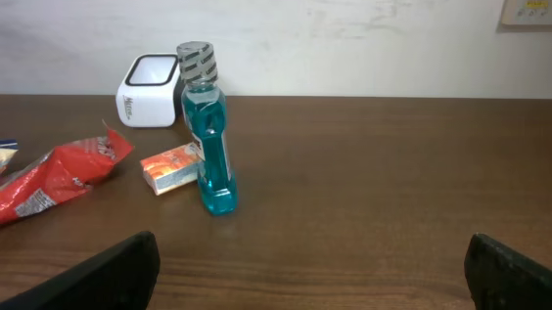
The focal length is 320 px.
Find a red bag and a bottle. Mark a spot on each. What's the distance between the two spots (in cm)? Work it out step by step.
Red bag: pixel (57, 178), depth ≈ 34.3 cm
Bottle: pixel (203, 98), depth ≈ 27.9 cm
Difference across the image ≈ 19.9 cm
Depth difference = 34.3 - 27.9 = 6.4 cm
Distance = √(difference across the image² + depth difference²) = √(19.9² + 6.4²) = 20.9 cm
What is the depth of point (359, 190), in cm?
37.8
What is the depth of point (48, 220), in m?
0.335
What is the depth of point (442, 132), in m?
0.503
